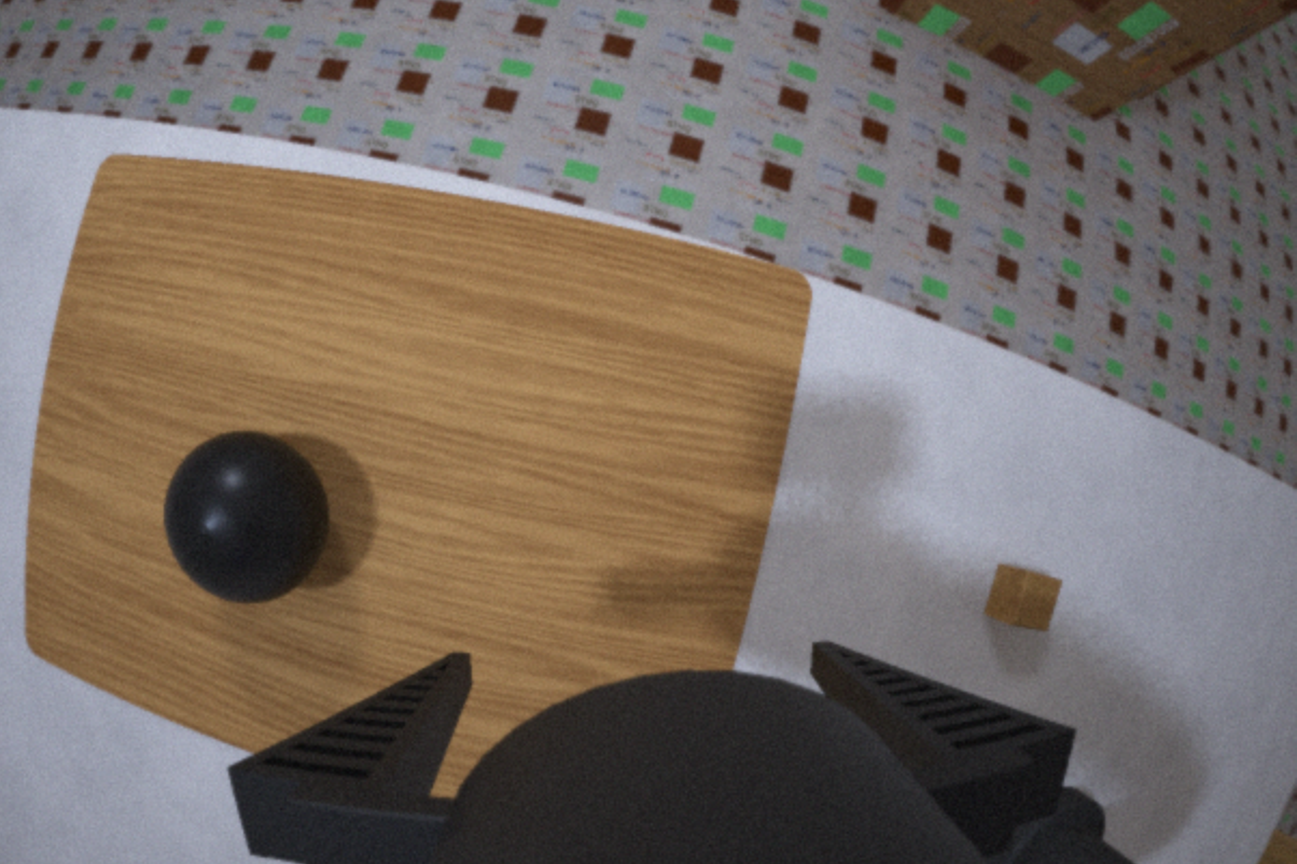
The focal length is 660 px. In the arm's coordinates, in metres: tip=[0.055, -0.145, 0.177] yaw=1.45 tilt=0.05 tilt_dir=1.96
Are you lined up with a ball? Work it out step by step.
Ball: pixel (246, 518)
Spot straight below the gripper: (610, 564)
Gap right in the image ≈ -0.131 m
Gap up in the image ≈ 0.029 m
Image right, in the arm's axes = (cos(yaw), sin(yaw)) = (cos(1.45), sin(1.45)) = (0.121, 0.993)
Image up, in the arm's axes = (-sin(yaw), cos(yaw)) = (-0.993, 0.121)
Move = gap right × image right + gap up × image up = -0.131 × (0.121, 0.993) + 0.029 × (-0.993, 0.121) = (-0.045, -0.127) m
New position = tip + move = (0.055, -0.145) + (-0.045, -0.127) = (0.010, -0.272) m
Length of the move = √((-0.045)² + (-0.127)²) = 0.135 m
Lined up (within 0.02 m)? 0.135 ≥ 0.02, so no
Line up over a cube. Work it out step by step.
Cube: pixel (1022, 597)
Spot straight below the gripper: (610, 564)
Gap right in the image ≈ 0.197 m
Gap up in the image ≈ -0.026 m
Image right, in the arm's axes = (cos(yaw), sin(yaw)) = (cos(1.45), sin(1.45)) = (0.121, 0.993)
Image up, in the arm's axes = (-sin(yaw), cos(yaw)) = (-0.993, 0.121)
Move = gap right × image right + gap up × image up = 0.197 × (0.121, 0.993) + (-0.026) × (-0.993, 0.121) = (0.050, 0.192) m
New position = tip + move = (0.055, -0.145) + (0.050, 0.192) = (0.105, 0.047) m
Length of the move = √(0.050² + 0.192²) = 0.198 m
Lined up before moving (within 0.02 m)? 0.198 ≥ 0.02, so no
